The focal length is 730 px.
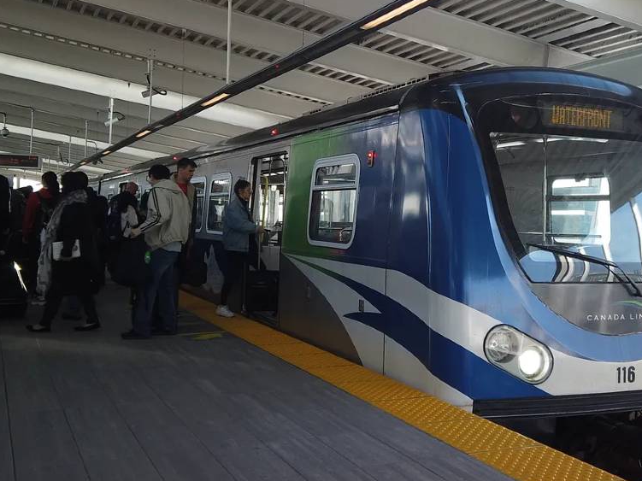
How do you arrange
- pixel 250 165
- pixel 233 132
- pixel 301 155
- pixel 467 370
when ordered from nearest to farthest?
pixel 467 370, pixel 301 155, pixel 250 165, pixel 233 132

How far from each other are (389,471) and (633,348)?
188cm

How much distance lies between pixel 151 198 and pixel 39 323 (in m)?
1.79

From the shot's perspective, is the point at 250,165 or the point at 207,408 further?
the point at 250,165

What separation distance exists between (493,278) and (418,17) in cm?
690

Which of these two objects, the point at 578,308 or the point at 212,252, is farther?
the point at 212,252

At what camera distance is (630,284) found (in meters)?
4.39

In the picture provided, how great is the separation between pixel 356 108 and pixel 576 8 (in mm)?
3799

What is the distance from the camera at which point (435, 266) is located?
172 inches

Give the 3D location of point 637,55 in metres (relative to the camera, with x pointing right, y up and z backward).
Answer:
(3.81, 2.24, -8.59)

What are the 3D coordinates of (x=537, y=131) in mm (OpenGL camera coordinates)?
(1368, 688, -4556)

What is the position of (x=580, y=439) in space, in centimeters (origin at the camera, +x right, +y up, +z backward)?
(167, -128, -456)

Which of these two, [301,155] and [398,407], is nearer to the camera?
[398,407]

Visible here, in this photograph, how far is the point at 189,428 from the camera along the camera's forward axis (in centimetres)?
421

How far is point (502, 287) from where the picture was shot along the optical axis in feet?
13.9

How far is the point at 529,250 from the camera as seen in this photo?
4340 millimetres

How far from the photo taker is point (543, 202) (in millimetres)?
4455

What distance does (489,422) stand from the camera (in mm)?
4157

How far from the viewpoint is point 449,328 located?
4246mm

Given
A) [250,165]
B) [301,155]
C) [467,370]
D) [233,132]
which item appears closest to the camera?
[467,370]

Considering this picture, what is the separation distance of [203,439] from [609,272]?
2588 mm

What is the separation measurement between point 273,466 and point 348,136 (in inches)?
118

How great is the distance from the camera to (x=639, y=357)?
4.36 metres
